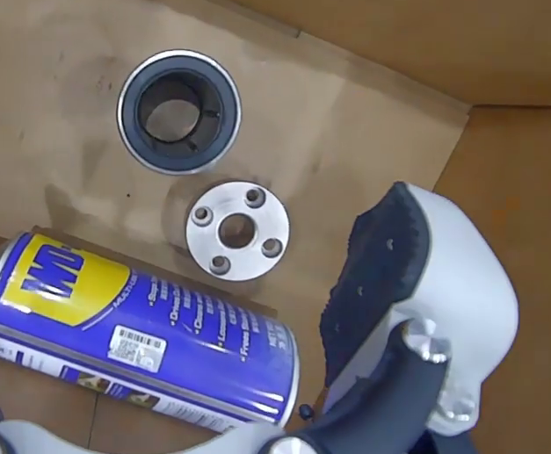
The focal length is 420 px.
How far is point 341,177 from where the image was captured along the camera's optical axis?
0.861 ft

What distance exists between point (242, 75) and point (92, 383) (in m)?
0.180

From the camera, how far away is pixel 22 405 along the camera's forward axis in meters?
0.180

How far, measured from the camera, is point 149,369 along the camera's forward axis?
0.195 m

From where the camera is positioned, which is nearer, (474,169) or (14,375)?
(14,375)

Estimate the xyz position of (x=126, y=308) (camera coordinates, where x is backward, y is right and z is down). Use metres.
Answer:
(-0.194, -0.071, 0.041)

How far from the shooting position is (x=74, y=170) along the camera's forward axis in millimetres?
221

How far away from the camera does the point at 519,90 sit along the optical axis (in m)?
0.219

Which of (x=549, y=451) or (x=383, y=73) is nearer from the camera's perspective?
(x=549, y=451)

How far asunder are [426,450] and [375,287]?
3.1 cm

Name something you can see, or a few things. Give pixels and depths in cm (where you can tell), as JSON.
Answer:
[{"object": "small metal flange disc", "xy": [235, 230], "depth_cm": 24.3}, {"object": "dark bearing ring", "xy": [180, 110]}]

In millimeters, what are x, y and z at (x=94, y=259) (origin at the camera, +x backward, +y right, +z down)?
(-205, -93, 19)

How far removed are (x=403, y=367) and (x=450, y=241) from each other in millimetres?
26

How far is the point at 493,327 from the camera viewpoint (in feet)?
0.288

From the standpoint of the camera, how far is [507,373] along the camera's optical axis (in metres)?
0.203

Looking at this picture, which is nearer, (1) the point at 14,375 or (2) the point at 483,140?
(1) the point at 14,375

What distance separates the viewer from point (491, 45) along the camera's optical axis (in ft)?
0.582

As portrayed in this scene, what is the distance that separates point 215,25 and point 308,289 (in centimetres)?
16.7
